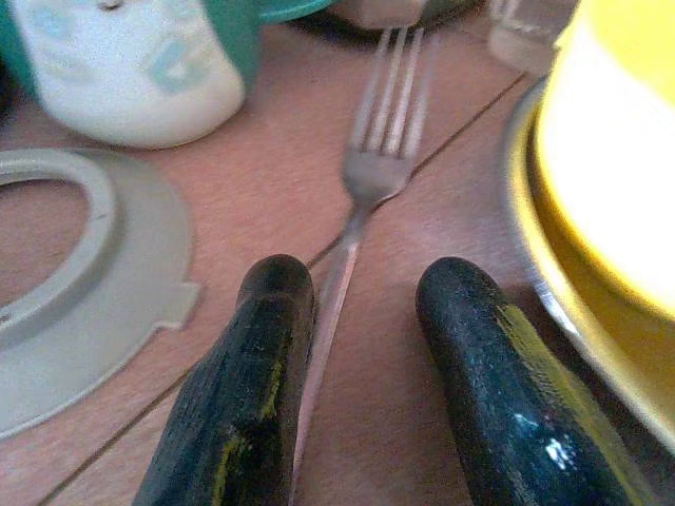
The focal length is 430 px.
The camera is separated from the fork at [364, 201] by 135 mm.
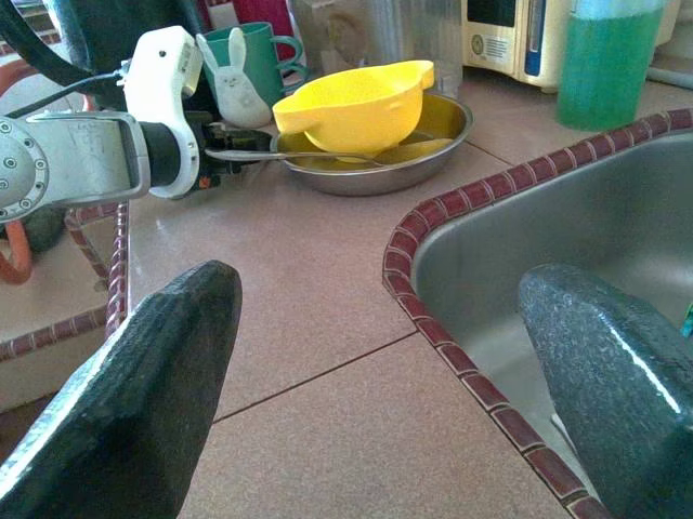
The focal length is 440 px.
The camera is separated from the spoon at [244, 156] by 321 mm.
